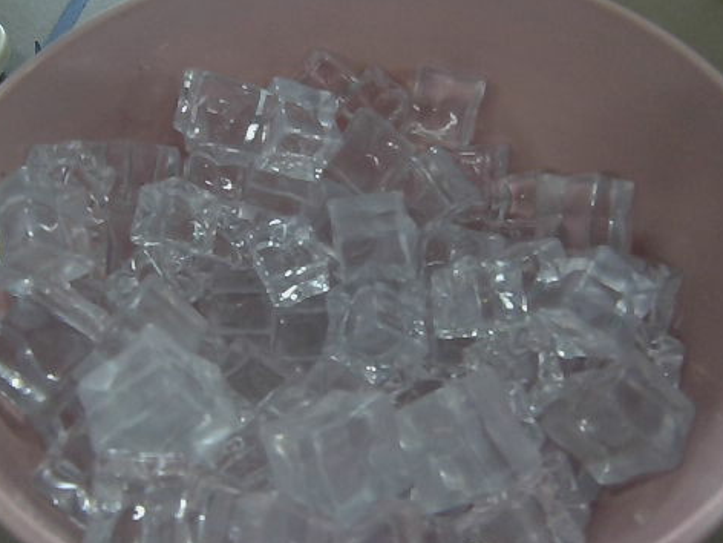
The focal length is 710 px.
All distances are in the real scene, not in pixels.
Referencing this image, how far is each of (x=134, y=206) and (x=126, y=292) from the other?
34 millimetres

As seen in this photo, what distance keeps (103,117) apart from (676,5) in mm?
305

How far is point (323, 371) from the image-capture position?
172 mm

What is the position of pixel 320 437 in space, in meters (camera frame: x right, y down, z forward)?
(-0.009, 0.038, 0.162)

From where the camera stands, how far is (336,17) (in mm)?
233

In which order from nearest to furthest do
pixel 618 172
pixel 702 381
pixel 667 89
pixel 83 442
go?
1. pixel 83 442
2. pixel 702 381
3. pixel 667 89
4. pixel 618 172

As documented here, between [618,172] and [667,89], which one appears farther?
[618,172]

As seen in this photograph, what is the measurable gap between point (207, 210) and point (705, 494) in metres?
0.137

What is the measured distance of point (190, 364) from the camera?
6.41 inches

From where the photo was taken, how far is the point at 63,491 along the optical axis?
0.475 ft

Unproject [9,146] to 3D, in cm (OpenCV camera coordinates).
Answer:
(-9.5, -3.4, 18.8)

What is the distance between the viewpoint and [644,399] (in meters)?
0.168

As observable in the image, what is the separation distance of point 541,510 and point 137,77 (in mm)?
168

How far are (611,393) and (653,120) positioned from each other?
0.082m

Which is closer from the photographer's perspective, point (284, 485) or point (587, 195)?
point (284, 485)

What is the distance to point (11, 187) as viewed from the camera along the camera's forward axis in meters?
0.183

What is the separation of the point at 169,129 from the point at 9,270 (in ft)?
0.265

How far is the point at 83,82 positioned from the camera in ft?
0.672

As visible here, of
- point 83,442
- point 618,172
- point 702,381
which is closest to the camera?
point 83,442

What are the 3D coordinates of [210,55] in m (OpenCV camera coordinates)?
(-0.049, -0.070, 0.230)

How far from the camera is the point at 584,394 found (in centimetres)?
17.4

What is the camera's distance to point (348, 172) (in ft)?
0.702

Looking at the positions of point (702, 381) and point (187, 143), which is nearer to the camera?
point (702, 381)
